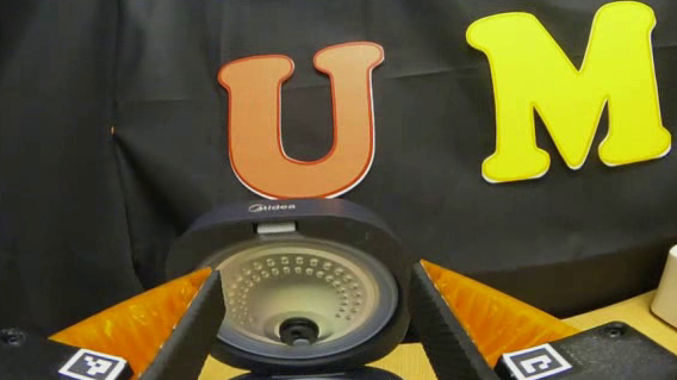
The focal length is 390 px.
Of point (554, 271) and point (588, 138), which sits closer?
point (588, 138)

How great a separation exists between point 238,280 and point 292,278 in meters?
0.047

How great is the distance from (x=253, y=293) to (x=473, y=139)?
412mm

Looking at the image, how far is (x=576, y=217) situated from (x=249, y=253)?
1.684 ft

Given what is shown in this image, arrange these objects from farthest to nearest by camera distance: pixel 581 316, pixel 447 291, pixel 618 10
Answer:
pixel 581 316
pixel 618 10
pixel 447 291

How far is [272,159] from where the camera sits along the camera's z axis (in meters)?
0.647

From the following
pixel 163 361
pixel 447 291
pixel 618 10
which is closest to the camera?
pixel 163 361

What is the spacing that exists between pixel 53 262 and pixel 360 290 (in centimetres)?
67.8

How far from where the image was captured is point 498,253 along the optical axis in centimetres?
58.1

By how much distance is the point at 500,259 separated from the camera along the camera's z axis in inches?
22.93

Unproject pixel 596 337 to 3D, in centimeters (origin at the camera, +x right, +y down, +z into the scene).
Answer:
(6.9, 5.1, 7.8)

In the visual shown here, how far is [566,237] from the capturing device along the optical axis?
0.547 m

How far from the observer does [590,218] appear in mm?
528

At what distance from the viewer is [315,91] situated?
62.0cm

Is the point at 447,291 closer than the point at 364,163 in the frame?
Yes

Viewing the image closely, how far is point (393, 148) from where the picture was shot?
0.596 m

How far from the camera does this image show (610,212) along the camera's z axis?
513mm

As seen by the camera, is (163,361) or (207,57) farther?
(207,57)

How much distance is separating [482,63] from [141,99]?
665 millimetres

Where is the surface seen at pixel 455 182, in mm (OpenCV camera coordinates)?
(185, -7, 579)

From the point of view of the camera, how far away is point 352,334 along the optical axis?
1.166 feet

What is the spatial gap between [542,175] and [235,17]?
66.3 centimetres

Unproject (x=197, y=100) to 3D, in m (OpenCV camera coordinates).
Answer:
(-0.276, -0.189, 0.678)
